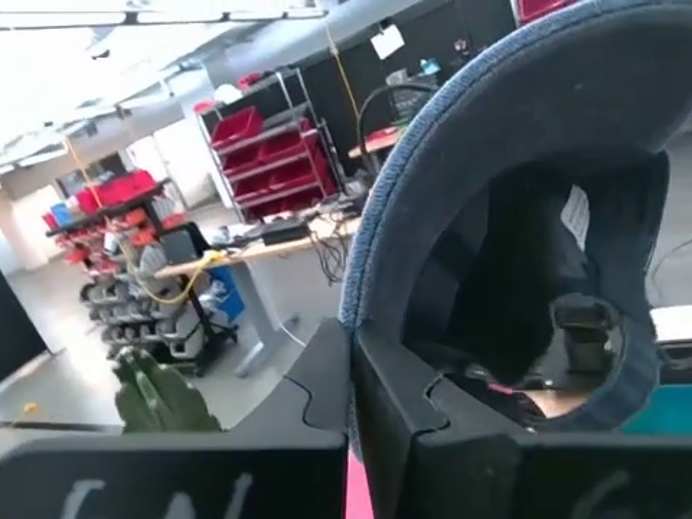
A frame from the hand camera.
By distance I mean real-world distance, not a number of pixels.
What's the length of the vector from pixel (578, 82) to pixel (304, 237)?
Pixel (578, 82) and pixel (304, 237) sit about 2.25 m from each other.
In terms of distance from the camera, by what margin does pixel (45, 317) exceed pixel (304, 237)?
The distance from the camera to pixel (45, 317) exceeds that to pixel (304, 237) by 2.38 m.
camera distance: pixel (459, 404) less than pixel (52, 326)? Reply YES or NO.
YES.
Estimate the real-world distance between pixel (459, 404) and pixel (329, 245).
The direct distance between pixel (459, 404) and pixel (329, 245) works out to 2.19 m.
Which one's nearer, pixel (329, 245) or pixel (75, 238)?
Comparing pixel (329, 245) with pixel (75, 238), the nearer to the camera is pixel (329, 245).
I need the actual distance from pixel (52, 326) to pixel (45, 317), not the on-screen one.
The vector from pixel (52, 326) to pixel (45, 317) has a length of 0.12 m.
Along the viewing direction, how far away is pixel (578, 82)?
The distance from the camera to pixel (578, 82) is 0.13 m.
